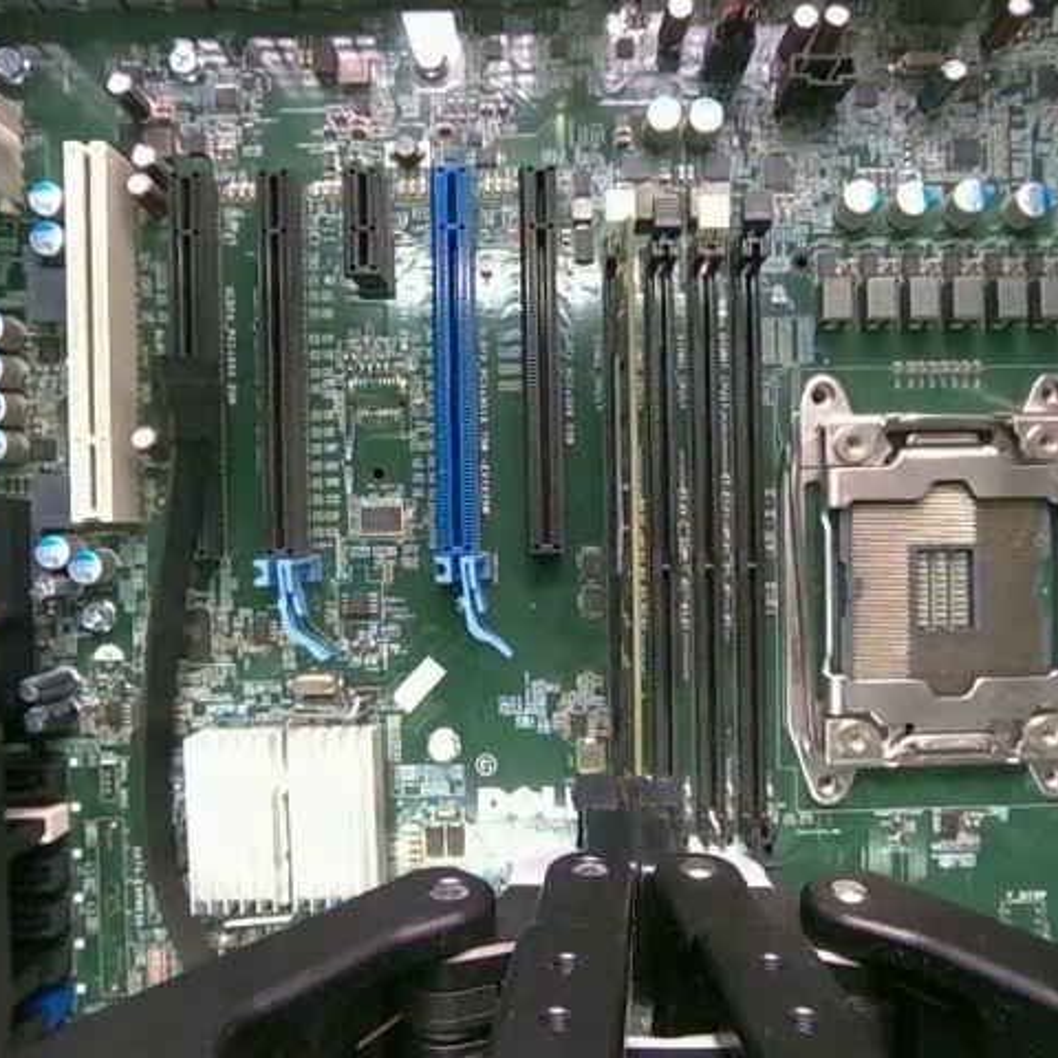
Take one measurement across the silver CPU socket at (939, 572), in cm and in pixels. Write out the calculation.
Physical size ~ 8.4 cm
Edge pixels: (935, 416), (945, 764)
Size in pixels = sqrt((945 - 935)**2 + (764 - 416)**2) = 348 px
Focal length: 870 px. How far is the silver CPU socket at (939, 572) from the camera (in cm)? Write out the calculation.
Distance from the camera = focal length * physical size / size in pixels = 870 * 8.4 / 348 = 21.0 cm
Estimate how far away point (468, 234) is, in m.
0.202
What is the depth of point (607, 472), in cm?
21.0
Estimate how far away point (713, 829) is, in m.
0.207
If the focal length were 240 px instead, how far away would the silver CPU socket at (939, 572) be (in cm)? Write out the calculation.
Distance from the camera = focal length * physical size / size in pixels = 240 * 8.4 / 348 = 5.8 cm
